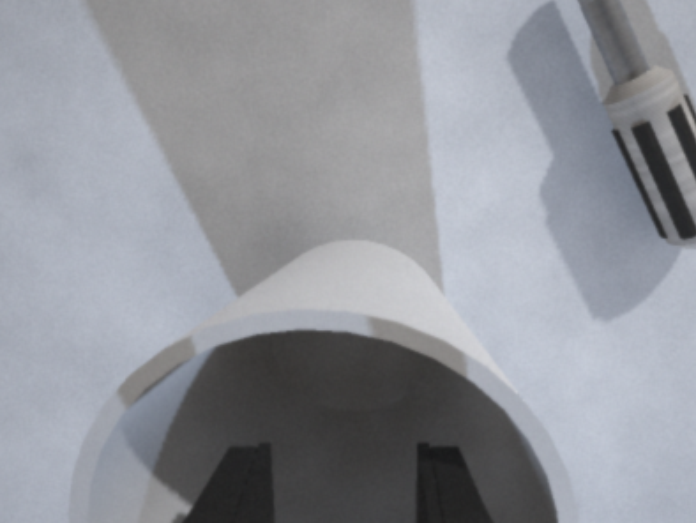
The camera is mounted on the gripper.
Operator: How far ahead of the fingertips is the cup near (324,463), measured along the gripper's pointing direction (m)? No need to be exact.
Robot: 0.05
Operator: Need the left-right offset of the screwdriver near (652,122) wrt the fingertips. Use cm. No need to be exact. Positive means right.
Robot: +7
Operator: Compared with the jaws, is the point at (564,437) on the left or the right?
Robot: right
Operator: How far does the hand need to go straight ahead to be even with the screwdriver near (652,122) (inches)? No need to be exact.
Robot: 2
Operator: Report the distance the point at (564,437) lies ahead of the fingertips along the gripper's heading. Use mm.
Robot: 76
